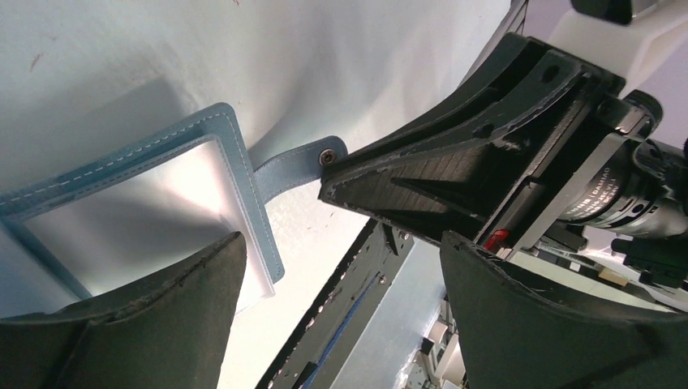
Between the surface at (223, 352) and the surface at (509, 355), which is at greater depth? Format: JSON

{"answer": "surface at (223, 352)"}

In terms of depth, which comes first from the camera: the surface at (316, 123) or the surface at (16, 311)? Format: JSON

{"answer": "surface at (16, 311)"}

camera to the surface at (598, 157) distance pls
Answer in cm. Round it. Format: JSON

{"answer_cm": 14}

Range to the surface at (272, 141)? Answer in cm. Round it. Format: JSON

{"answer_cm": 18}

